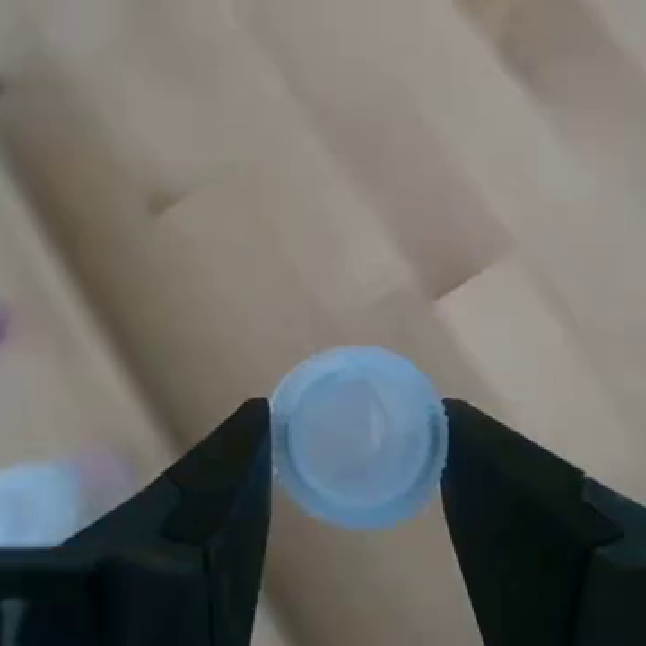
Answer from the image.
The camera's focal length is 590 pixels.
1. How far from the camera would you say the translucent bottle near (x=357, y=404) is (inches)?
4.2
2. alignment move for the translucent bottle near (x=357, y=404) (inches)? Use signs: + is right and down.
(0.0, -0.2)
